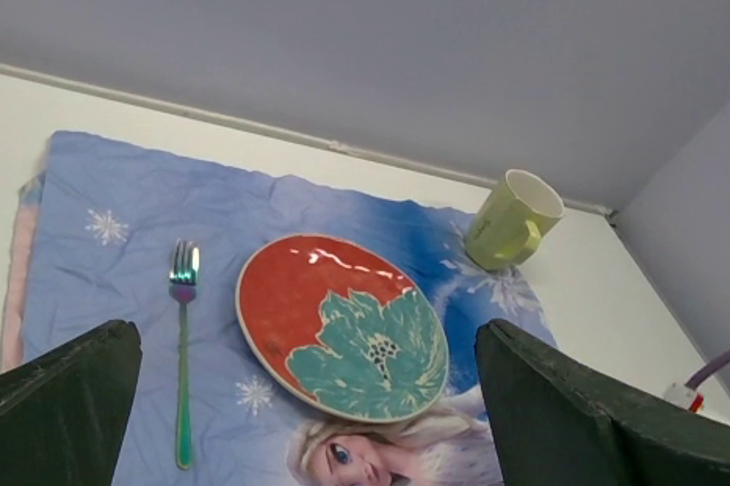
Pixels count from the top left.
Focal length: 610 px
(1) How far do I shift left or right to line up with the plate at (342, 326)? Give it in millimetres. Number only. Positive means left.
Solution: -17
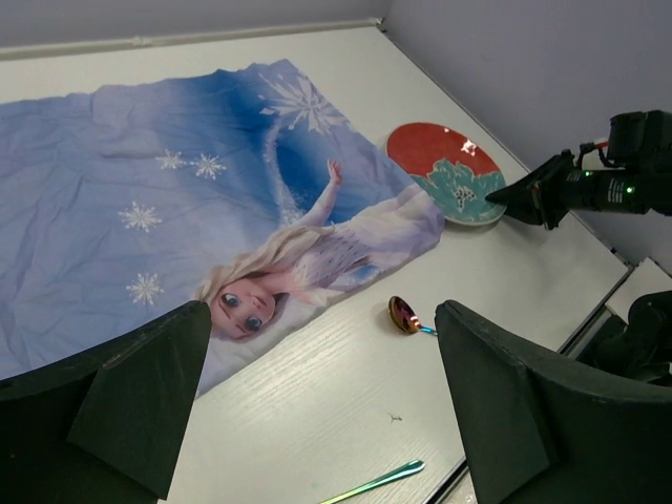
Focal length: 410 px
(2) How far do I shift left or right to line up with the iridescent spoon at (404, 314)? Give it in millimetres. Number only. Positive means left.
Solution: -81
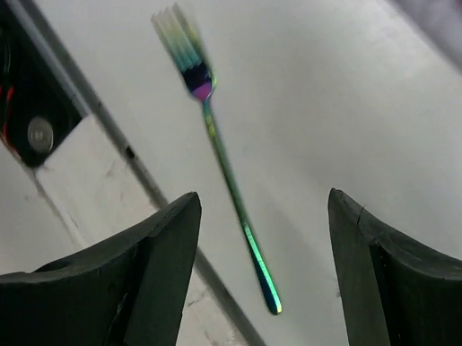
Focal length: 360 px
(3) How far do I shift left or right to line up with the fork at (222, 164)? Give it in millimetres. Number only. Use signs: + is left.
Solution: 30
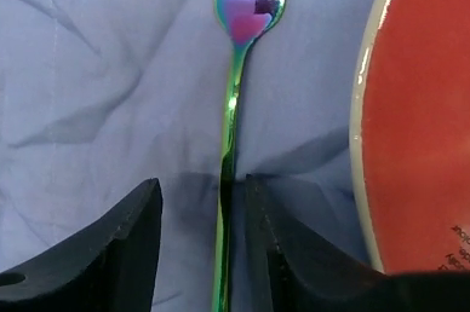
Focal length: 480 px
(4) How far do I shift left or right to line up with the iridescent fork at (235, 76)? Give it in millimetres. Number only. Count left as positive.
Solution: -10
